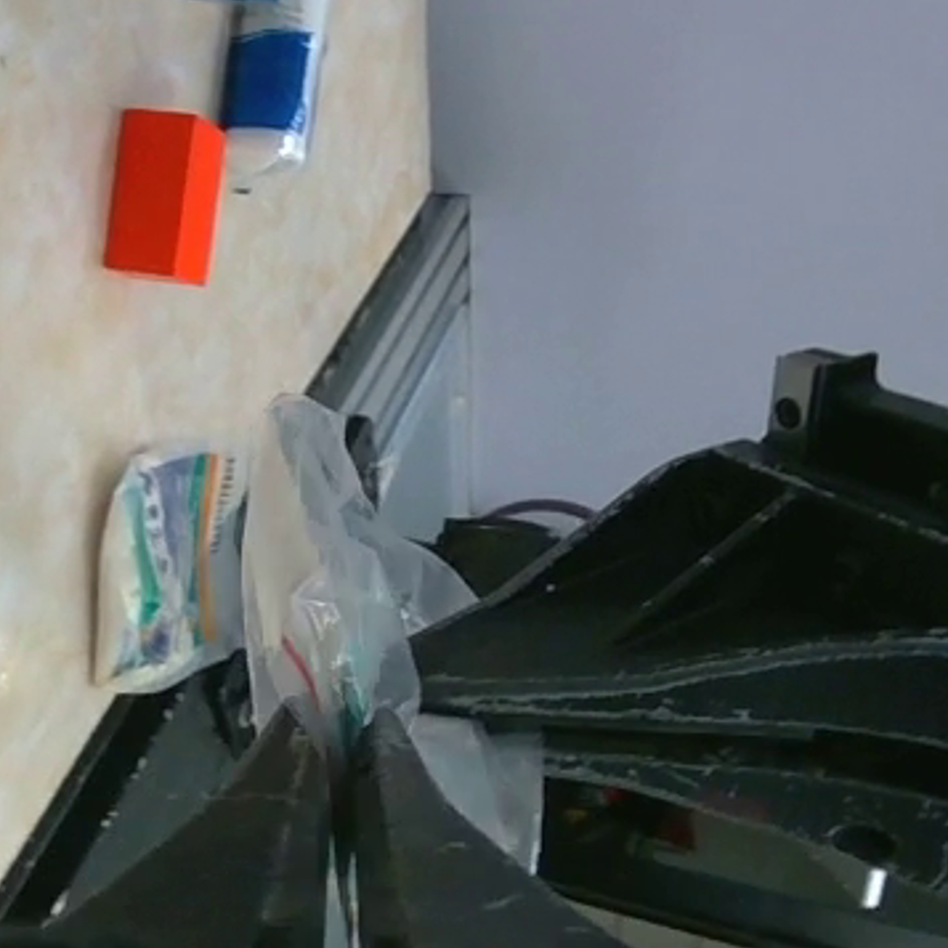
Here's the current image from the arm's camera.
End to end, the orange block @ (x=171, y=142) spans about 5.0 centimetres.
The orange block @ (x=171, y=142) is approximately 3.4 centimetres in width.
